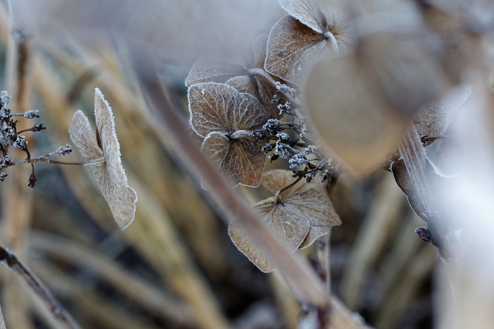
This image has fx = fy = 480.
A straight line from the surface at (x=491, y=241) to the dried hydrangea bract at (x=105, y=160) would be 82 mm long.
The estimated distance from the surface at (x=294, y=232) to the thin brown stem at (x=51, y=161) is 59 mm.
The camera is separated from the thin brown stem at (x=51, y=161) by 110 mm.
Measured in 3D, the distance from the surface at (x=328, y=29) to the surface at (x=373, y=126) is 42 mm.
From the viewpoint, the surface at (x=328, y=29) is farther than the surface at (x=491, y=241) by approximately 30 mm.
